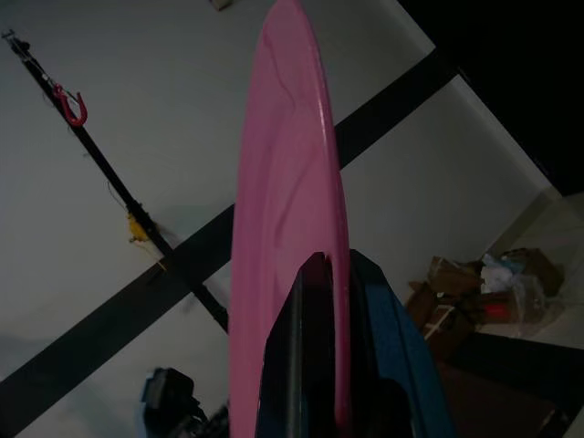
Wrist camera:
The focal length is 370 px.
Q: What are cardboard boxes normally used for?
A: They are normally used for packing, storing or shipping things.
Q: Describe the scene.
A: A pink, plate-like object seen nearly edge-on stands between dark gripper fingers in a dim, tilted view. Behind it is a pale surface crossed by a dark stripe, with a long dark pole at the left. Cardboard boxes and clear plastic are piled at the right.
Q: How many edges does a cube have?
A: A cube has twelve edges.
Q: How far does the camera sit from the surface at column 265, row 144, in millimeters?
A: 189
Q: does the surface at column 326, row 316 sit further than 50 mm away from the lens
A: Yes
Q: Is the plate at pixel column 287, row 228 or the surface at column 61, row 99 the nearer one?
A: plate at pixel column 287, row 228
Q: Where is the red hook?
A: The red hook is on the long dark pole, near its upper end.
